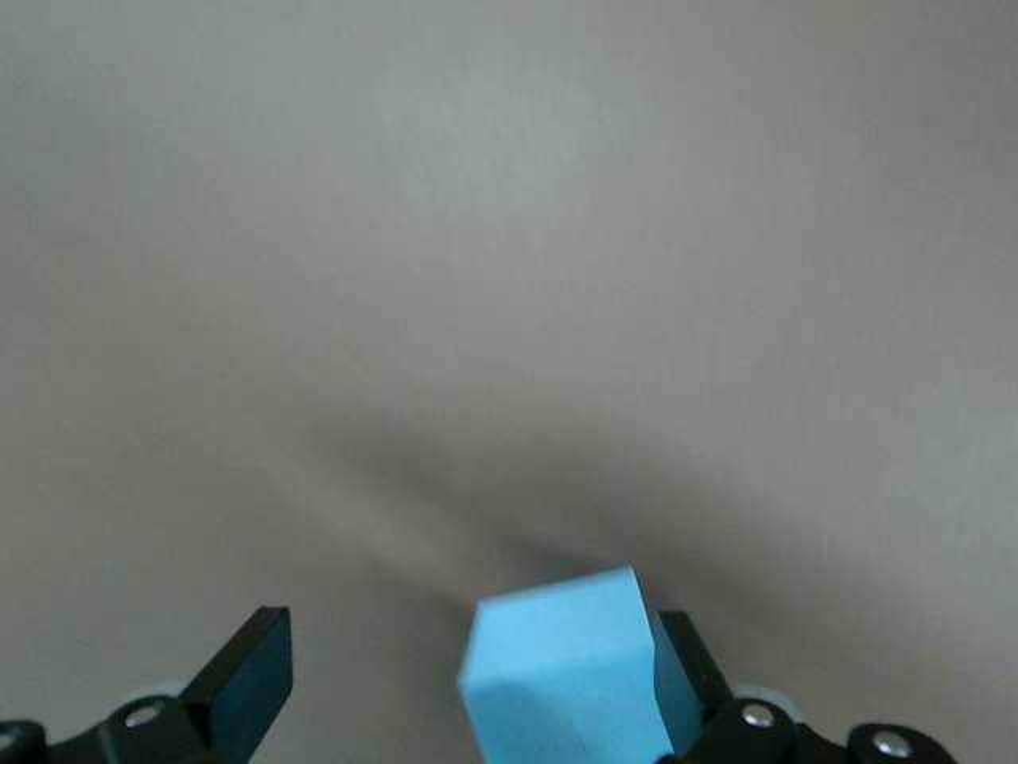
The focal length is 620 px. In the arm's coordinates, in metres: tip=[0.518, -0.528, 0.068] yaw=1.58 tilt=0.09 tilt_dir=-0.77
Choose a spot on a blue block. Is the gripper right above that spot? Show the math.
Blue block: pixel (563, 669)
Spot straight below the gripper: (500, 516)
Offset right in the picture ~ 0.024 m
Offset up in the picture ~ -0.012 m
Picture right, in the arm's axes = (cos(yaw), sin(yaw)) = (cos(1.58), sin(1.58)) = (-0.009, 1.000)
Picture up, in the arm's axes = (-sin(yaw), cos(yaw)) = (-1.000, -0.009)
Move = offset right * picture right + offset up * picture up = 0.024 * (-0.009, 1.000) + (-0.012) * (-1.000, -0.009) = (0.012, 0.024) m
New position = tip + move = (0.518, -0.528) + (0.012, 0.024) = (0.530, -0.504) m
Distance to move = sqrt(0.012**2 + 0.024**2) = 0.027 m
Lined up (within 0.02 m)? 0.027 >= 0.02, so no
